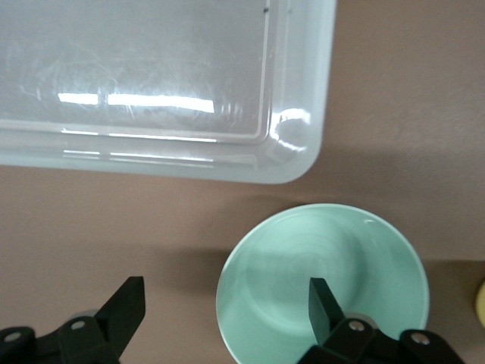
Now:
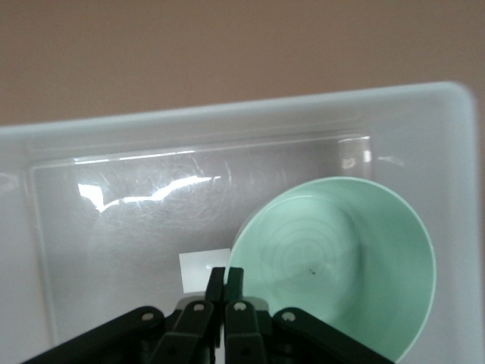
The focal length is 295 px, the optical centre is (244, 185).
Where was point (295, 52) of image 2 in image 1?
out of view
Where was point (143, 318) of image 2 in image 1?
on the gripper
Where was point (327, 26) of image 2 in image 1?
out of view
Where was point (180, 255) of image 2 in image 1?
out of view
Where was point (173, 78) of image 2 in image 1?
out of view
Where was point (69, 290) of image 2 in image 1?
out of view
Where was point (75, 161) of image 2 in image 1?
out of view
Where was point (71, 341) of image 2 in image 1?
on the gripper
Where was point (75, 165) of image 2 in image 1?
out of view
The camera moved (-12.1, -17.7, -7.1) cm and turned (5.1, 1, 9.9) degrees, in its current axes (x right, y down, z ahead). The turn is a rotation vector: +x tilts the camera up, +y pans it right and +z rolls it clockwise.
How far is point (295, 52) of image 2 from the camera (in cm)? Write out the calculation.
In image 1: out of view, so can't triangulate
Estimated depth ~ 24.9 cm
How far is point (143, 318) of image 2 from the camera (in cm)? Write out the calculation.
In image 1: it moves with the camera, so can't triangulate
Estimated depth ~ 10.9 cm
